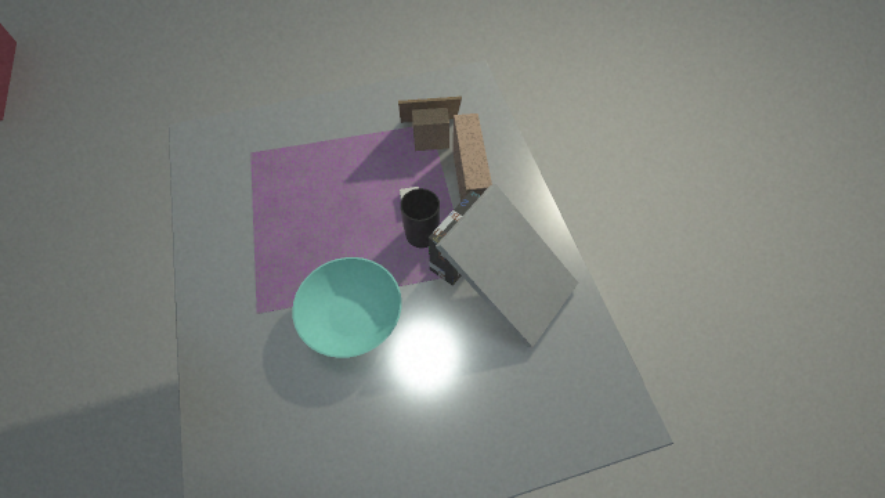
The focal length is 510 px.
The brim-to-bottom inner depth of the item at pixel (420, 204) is 9 centimeters.
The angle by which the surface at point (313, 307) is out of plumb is 47°.
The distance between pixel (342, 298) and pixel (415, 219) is 19 centimeters.
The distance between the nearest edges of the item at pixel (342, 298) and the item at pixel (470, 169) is 18 centimeters.
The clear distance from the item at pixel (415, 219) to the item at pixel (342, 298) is 8 centimeters.
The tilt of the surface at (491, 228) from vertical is 55°.
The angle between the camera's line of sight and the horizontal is 60°.
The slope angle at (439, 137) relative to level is 90°.
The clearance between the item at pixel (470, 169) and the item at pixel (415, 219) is 5 centimeters.
